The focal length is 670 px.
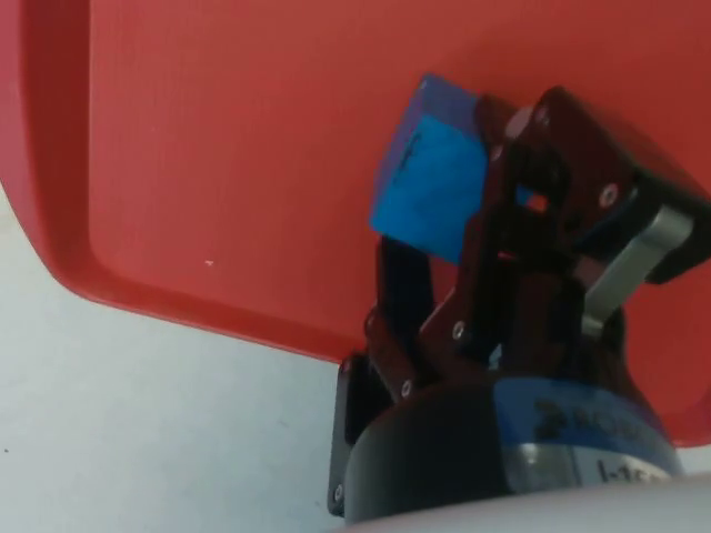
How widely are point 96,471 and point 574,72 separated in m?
0.373

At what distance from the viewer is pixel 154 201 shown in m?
0.319

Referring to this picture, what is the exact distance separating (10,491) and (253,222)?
0.296 m

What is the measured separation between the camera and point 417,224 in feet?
0.819

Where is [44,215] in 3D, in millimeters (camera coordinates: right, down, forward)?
(-141, -28, 307)

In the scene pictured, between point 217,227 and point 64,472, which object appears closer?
point 217,227

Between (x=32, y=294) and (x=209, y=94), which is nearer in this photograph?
(x=209, y=94)

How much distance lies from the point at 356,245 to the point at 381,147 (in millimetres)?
52

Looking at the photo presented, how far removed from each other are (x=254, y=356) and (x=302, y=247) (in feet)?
0.264

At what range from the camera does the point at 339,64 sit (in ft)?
0.899

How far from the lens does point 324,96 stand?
28.2cm

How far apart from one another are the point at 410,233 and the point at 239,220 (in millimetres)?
103

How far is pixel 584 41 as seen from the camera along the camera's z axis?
0.850 feet

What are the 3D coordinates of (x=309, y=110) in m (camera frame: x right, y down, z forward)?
(-0.020, -0.071, 0.286)

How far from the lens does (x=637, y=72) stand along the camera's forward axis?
0.263 m

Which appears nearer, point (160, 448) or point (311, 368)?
point (311, 368)

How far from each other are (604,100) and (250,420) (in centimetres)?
25.8

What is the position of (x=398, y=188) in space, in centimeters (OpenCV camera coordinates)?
(1.5, -3.3, 24.3)

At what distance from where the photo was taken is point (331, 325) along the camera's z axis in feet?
1.143

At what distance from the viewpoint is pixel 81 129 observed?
0.298 m

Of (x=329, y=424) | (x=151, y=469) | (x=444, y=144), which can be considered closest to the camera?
(x=444, y=144)

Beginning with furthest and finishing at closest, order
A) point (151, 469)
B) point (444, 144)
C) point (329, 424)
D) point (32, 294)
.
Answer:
point (151, 469) → point (329, 424) → point (32, 294) → point (444, 144)

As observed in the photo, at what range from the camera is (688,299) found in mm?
318
